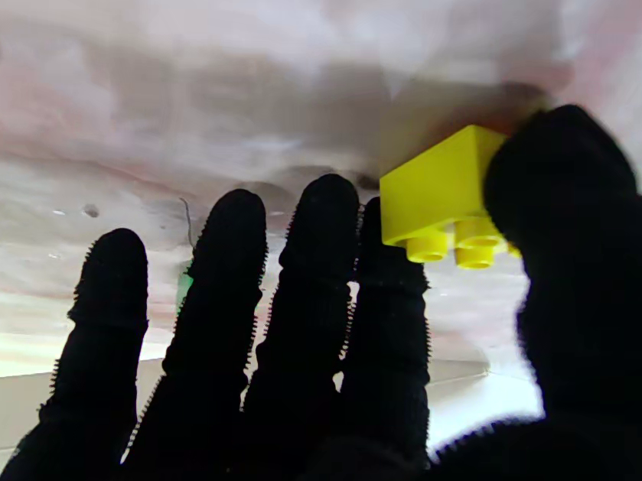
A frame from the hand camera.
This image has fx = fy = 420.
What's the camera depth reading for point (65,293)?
9.1 inches

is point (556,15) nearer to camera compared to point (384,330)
yes

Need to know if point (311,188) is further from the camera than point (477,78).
yes

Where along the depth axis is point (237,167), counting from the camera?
4.4 inches

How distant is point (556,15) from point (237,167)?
3.0 inches

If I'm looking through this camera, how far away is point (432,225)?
3.9 inches

